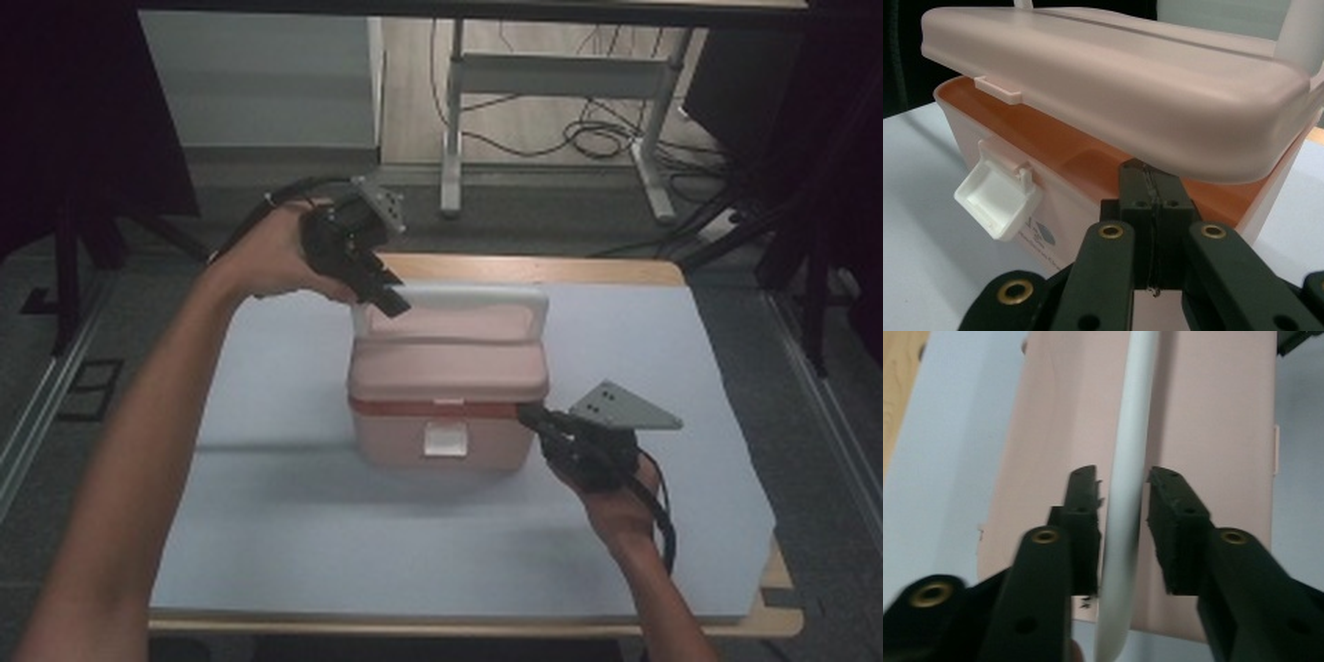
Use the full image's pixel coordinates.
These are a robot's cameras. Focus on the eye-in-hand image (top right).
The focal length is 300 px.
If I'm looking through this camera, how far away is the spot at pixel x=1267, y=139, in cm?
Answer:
6.8 centimetres.
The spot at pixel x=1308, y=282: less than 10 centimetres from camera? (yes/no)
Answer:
Yes.
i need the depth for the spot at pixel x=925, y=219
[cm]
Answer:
28.8 centimetres.
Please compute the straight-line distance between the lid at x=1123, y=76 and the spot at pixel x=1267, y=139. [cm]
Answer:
3.8 centimetres.
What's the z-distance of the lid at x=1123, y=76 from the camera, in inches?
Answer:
3.0 inches.
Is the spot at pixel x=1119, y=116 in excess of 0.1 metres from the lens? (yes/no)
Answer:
No.
